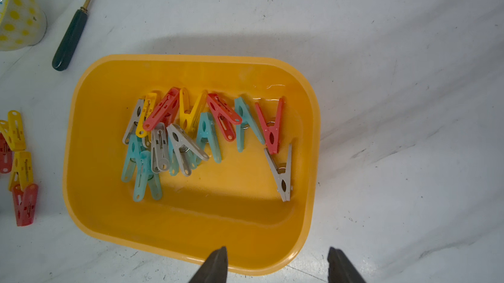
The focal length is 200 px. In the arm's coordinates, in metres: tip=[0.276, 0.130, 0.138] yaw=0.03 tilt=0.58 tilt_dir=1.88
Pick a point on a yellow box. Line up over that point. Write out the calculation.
Yellow box: pixel (219, 207)
Going straight down, the gripper lands at: (300, 209)
Offset right in the picture ≈ -0.094 m
Offset up in the picture ≈ -0.004 m
Picture right, in the arm's axes = (cos(yaw), sin(yaw)) = (cos(0.03), sin(0.03)) = (1.000, 0.030)
Picture up, in the arm's axes = (-sin(yaw), cos(yaw)) = (-0.030, 1.000)
Move = offset right × picture right + offset up × picture up = -0.094 × (1.000, 0.030) + (-0.004) × (-0.030, 1.000) = (-0.094, -0.007) m
Target = tip + move = (0.276, 0.130) + (-0.094, -0.007) = (0.182, 0.123) m
Length of the move = √((-0.094)² + (-0.007)²) = 0.094 m
Already lined up (within 0.02 m)? 0.094 ≥ 0.02, so no
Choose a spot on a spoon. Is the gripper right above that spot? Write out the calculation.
Spoon: pixel (69, 43)
Going straight down, the gripper lands at: (300, 209)
Offset right in the picture ≈ -0.314 m
Offset up in the picture ≈ 0.197 m
Picture right, in the arm's axes = (cos(yaw), sin(yaw)) = (cos(0.03), sin(0.03)) = (1.000, 0.030)
Picture up, in the arm's axes = (-sin(yaw), cos(yaw)) = (-0.030, 1.000)
Move = offset right × picture right + offset up × picture up = -0.314 × (1.000, 0.030) + 0.197 × (-0.030, 1.000) = (-0.320, 0.188) m
Target = tip + move = (0.276, 0.130) + (-0.320, 0.188) = (-0.044, 0.318) m
Length of the move = √((-0.320)² + 0.188²) = 0.371 m
Lined up (within 0.02 m)? 0.371 ≥ 0.02, so no
